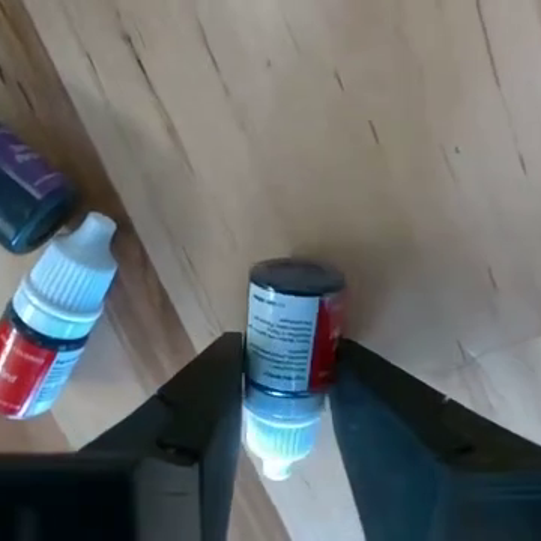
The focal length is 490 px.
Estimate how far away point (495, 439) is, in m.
0.06
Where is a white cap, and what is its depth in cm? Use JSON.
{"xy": [75, 271], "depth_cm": 9.3}
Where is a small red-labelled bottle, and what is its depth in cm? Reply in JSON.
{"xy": [290, 338], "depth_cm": 8.6}
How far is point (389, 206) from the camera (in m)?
0.09
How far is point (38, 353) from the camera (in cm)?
9.6
